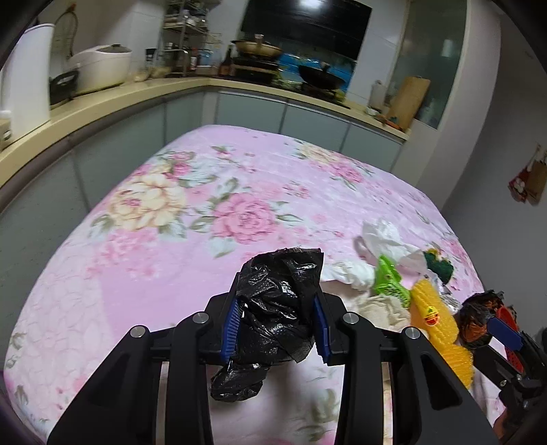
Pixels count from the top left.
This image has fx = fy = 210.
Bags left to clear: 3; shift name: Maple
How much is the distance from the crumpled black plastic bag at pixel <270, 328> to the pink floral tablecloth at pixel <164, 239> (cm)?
~15.2 cm
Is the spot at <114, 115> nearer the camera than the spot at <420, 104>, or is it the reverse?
the spot at <114, 115>
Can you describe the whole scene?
A robot gripper holds a crumpled item over a table covered with a floral cloth, with a pile of crumpled bags and wrappers in several colours on the right. Behind the table, a kitchen counter with pans and other kitchen items runs along the wall beneath a window.
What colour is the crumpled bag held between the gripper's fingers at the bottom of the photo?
Black
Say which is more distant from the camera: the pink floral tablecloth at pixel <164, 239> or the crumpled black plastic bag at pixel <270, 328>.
the pink floral tablecloth
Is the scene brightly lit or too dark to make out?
It is brightly lit and easy to make out.
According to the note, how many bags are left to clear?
3 bags
